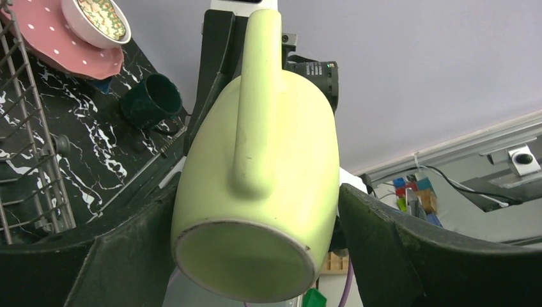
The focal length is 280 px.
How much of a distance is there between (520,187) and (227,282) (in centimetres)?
67.1

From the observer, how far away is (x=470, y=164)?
2.158ft

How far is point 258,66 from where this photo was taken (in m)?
0.099

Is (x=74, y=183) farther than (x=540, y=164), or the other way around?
(x=540, y=164)

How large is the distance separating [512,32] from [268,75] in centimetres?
64.9

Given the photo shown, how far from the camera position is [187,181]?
0.360ft

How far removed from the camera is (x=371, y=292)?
0.105 metres

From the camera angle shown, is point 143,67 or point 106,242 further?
point 143,67

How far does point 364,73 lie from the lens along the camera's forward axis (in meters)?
0.599

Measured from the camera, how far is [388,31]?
0.547m

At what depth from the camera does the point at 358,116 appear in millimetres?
650

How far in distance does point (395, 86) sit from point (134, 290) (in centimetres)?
63.7

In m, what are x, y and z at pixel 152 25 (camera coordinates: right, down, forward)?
(-0.261, -0.300, 0.630)

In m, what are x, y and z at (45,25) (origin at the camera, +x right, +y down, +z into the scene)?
(-0.337, -0.199, 0.416)

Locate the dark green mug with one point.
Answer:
[153, 99]

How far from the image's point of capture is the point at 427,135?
64.2cm

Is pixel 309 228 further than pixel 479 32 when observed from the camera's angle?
No

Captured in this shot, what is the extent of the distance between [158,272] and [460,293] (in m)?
0.100
